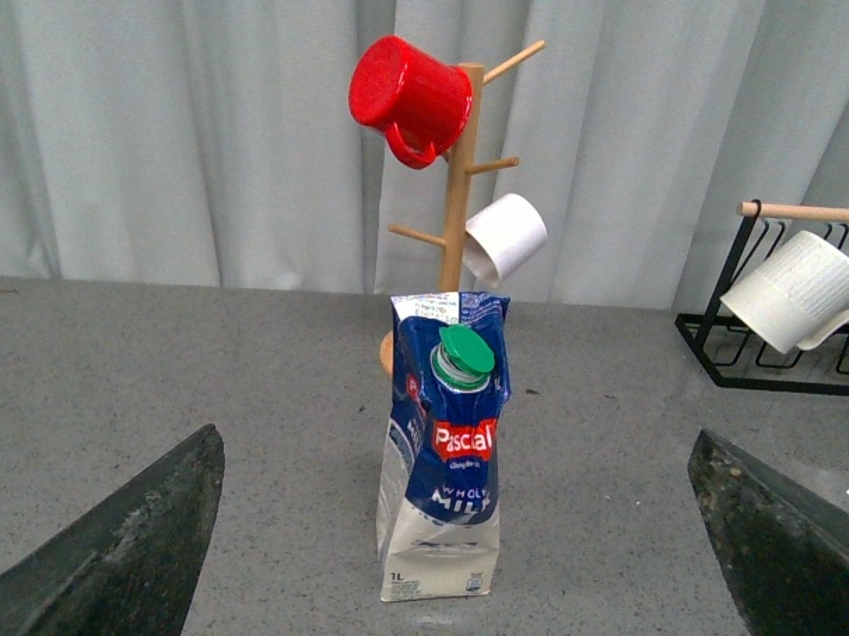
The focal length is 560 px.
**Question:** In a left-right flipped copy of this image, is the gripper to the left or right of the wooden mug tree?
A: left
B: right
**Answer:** B

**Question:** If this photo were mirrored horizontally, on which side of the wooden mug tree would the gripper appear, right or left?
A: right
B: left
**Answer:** A

